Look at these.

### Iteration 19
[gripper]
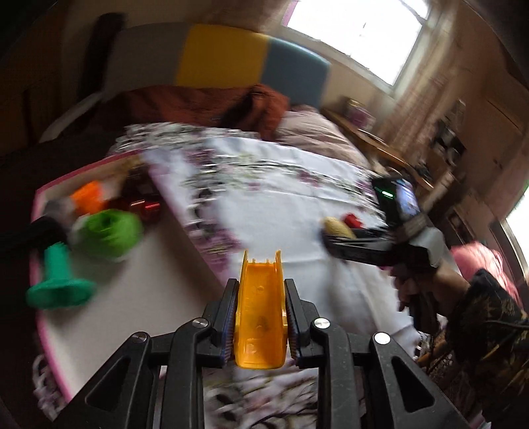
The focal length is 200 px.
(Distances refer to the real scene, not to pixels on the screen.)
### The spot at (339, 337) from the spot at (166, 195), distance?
It comes to 22.7 centimetres.


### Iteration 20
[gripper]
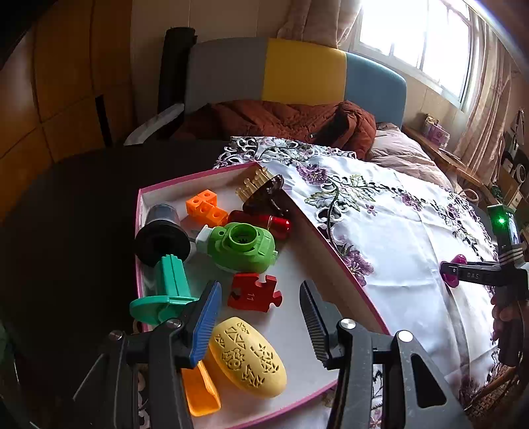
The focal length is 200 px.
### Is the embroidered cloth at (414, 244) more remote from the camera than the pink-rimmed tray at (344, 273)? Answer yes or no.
yes

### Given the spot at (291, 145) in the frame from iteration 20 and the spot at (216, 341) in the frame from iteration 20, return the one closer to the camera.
I'd say the spot at (216, 341) in the frame from iteration 20.

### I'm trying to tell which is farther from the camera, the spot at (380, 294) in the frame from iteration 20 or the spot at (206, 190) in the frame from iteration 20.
The spot at (206, 190) in the frame from iteration 20 sits farther back.

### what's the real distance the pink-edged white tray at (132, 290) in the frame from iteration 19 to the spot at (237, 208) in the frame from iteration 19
About 17.8 centimetres apart.

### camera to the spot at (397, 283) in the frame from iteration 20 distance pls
About 20.8 centimetres.

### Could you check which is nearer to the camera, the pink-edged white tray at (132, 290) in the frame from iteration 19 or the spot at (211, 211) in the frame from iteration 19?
The closer one is the pink-edged white tray at (132, 290) in the frame from iteration 19.

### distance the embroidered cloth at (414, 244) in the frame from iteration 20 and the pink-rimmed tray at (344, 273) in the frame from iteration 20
Approximately 18.6 centimetres.

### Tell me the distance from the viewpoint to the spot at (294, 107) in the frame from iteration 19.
Around 86.6 centimetres.

